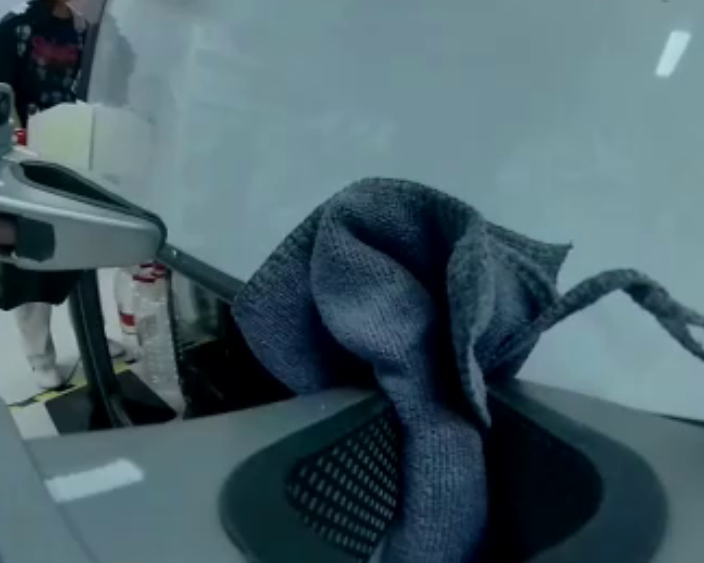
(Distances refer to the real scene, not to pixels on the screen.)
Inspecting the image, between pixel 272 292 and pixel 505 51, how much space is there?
0.280 metres

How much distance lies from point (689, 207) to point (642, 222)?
4.5cm

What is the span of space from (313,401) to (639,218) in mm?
274

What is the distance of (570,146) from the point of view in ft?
0.704

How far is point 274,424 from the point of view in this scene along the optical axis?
0.268ft

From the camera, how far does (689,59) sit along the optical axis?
13.4 centimetres

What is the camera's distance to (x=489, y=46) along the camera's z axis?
9.03 inches

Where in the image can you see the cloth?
(407, 281)

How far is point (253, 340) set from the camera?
0.401ft

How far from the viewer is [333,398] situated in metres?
0.098

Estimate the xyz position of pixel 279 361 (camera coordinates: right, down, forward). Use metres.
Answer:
(-0.026, 0.028, 0.122)

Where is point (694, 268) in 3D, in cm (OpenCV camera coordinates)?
(27.6, 0.3, 17.8)

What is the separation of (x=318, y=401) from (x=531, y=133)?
0.858 ft

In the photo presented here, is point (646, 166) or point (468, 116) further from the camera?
point (468, 116)

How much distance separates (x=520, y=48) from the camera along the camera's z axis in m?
0.215

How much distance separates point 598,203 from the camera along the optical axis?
21.3 cm
